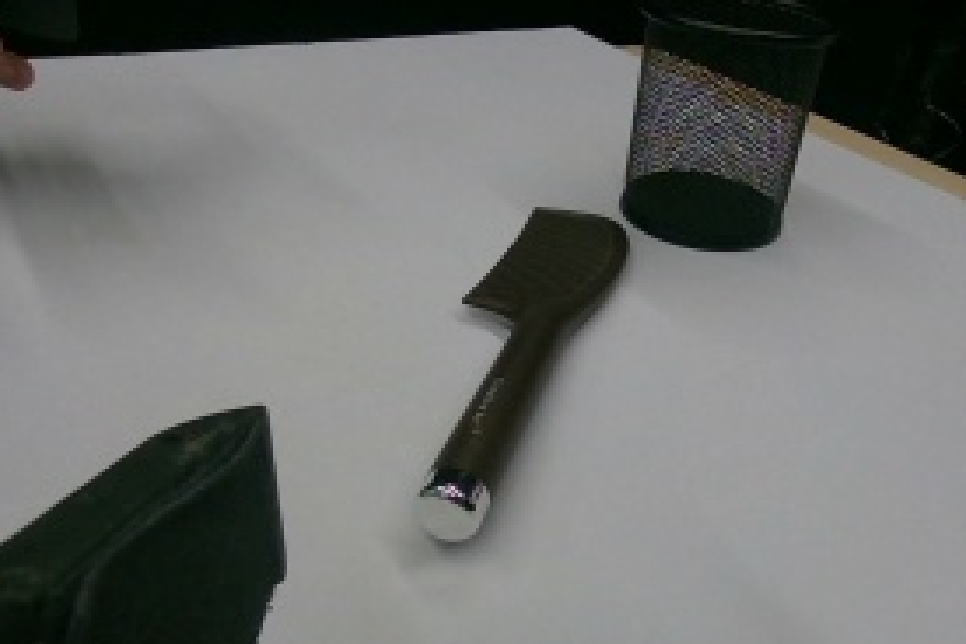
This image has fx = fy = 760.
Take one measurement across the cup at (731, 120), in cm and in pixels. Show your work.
Physical size ~ 7.8 cm
Edges: (634, 107), (804, 131)
Apparent size = sqrt((804 - 634)**2 + (131 - 107)**2) = 172 px
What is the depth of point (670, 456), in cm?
24.5
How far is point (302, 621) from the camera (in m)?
0.185
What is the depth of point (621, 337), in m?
0.298
